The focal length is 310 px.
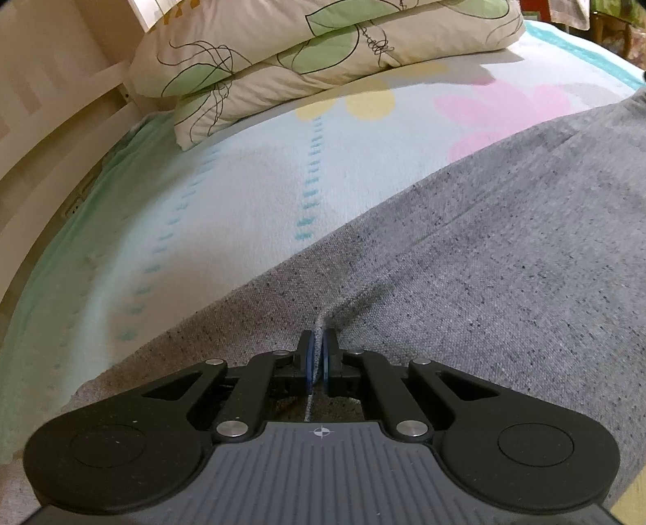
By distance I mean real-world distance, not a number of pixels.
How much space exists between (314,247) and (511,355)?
4.48 inches

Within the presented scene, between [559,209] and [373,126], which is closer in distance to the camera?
[559,209]

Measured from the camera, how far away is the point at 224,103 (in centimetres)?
40.2

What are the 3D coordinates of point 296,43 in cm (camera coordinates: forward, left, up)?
(34.7, 3.6, 31.1)

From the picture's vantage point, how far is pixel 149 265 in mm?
247

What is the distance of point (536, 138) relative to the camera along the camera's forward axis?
17.2 cm

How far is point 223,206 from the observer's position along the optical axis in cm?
26.6

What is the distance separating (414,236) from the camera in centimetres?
15.4

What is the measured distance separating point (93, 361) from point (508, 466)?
10.84 inches

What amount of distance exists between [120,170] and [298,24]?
1.544 feet

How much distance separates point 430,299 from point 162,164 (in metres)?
0.461

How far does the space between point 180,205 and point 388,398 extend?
305 mm

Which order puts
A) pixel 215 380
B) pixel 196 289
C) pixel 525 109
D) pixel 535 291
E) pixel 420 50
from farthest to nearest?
pixel 420 50
pixel 525 109
pixel 196 289
pixel 535 291
pixel 215 380

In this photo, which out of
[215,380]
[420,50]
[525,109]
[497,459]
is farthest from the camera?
[420,50]

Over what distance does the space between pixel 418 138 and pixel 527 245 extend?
152 millimetres

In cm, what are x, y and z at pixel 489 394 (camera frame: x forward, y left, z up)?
(7.0, -4.7, -3.7)

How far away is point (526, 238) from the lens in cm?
13.4

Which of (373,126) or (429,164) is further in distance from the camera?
(373,126)

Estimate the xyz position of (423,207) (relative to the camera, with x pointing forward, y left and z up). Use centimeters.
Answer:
(16.3, -5.7, 3.2)

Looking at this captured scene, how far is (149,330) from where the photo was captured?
0.623ft

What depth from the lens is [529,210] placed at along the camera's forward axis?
0.470ft

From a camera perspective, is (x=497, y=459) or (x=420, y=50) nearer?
(x=497, y=459)

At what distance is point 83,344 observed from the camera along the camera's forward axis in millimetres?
208
